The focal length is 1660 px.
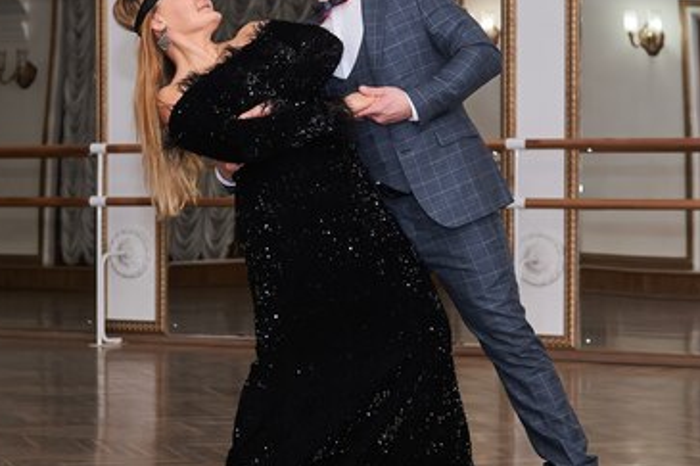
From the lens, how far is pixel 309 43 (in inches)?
142

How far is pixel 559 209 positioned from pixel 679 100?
761mm

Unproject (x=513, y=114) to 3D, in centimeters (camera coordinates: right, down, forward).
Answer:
(78, -57, 790)

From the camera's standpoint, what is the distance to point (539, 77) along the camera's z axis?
7.86 m

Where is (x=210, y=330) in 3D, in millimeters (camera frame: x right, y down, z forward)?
(-727, 508, 8633)

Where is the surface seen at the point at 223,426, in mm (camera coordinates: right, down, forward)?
(-424, 648, 5576)

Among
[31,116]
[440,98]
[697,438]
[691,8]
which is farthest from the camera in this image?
[31,116]

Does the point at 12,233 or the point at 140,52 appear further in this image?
the point at 12,233

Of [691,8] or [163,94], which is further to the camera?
[691,8]

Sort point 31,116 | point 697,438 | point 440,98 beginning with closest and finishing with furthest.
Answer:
point 440,98, point 697,438, point 31,116

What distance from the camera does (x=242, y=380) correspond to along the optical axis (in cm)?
693

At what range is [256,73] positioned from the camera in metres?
3.64

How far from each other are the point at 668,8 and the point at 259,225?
4320 mm

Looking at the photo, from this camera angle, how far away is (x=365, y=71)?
3.72 m

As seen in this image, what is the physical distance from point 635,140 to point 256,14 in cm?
213

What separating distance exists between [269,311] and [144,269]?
5.10 metres

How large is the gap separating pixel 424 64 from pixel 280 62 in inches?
12.5

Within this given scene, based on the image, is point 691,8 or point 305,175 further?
point 691,8

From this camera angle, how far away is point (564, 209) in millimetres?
7821

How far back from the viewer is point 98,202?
8614 mm

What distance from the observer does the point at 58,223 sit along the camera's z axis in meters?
8.99

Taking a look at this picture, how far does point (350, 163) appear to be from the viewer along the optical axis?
146 inches

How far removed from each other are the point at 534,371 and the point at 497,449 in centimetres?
147
